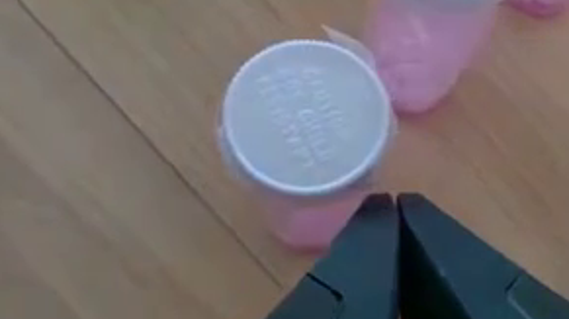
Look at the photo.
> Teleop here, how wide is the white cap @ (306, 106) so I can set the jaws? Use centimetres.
2.6 centimetres.
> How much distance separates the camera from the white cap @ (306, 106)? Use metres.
0.101 metres.
